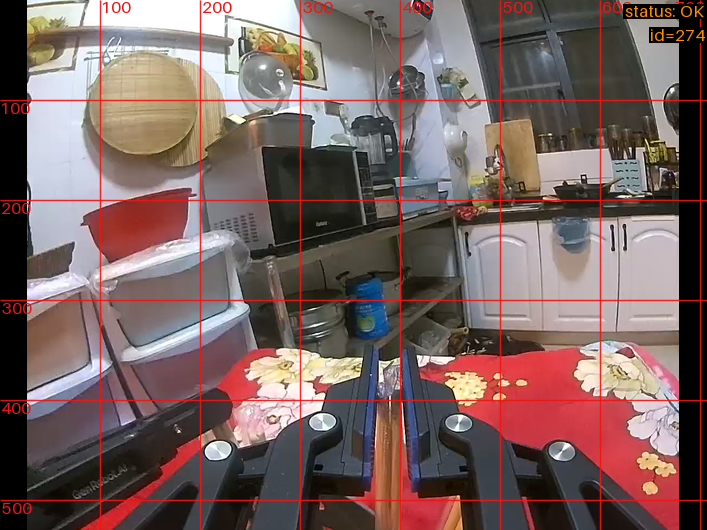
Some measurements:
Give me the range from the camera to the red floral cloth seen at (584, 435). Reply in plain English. In this image, the depth of the red floral cloth seen at (584, 435) is roughly 289 millimeters.
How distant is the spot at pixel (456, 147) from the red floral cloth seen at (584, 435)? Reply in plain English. The straight-line distance between the red floral cloth seen at (584, 435) and the spot at pixel (456, 147) is 1920 millimeters.
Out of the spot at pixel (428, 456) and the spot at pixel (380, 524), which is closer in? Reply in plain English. Of the spot at pixel (428, 456) and the spot at pixel (380, 524), the one in front from the camera's view is the spot at pixel (428, 456).
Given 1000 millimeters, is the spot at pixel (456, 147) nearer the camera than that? no
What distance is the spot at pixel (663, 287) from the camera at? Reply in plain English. As far as I can tell, the spot at pixel (663, 287) is 1077 millimeters from the camera.
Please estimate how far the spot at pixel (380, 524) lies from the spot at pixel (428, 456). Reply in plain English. Taking depth into account, the spot at pixel (380, 524) and the spot at pixel (428, 456) are 55 millimeters apart.
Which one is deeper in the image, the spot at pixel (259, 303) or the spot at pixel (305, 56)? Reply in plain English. Ranking the spot at pixel (305, 56) and the spot at pixel (259, 303) by depth, the farther comes out as the spot at pixel (305, 56).
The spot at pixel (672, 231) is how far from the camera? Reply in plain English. The distance from the camera to the spot at pixel (672, 231) is 1002 millimeters.
